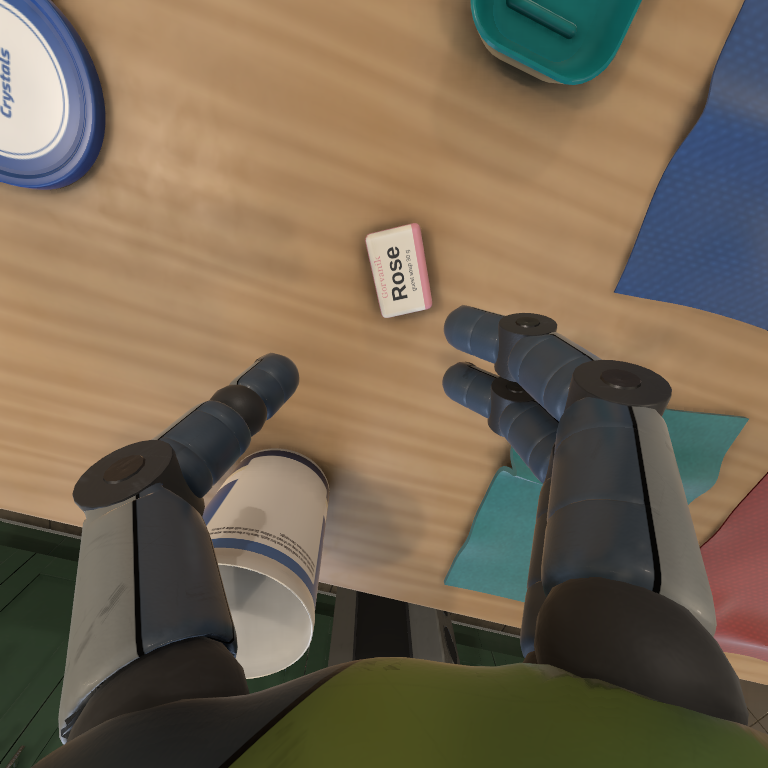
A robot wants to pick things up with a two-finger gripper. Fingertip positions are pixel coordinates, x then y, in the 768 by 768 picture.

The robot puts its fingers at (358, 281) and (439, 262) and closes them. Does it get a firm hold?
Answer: Yes

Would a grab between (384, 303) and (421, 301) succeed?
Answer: No

